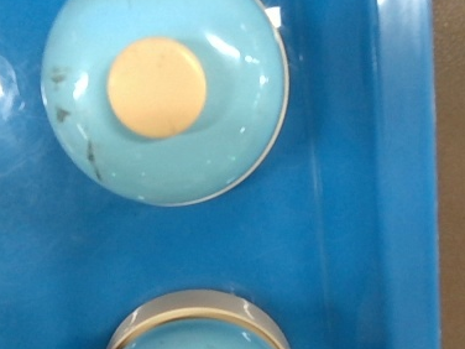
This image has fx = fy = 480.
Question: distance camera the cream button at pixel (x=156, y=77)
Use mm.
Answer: 94 mm from the camera.

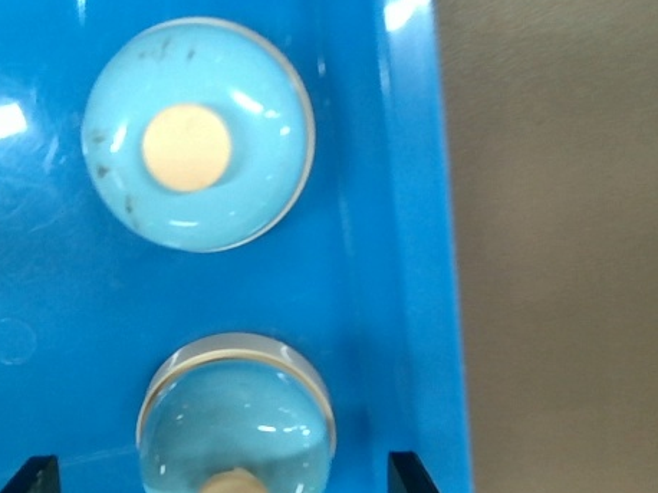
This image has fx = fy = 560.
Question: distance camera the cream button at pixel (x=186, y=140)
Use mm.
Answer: 124 mm from the camera.

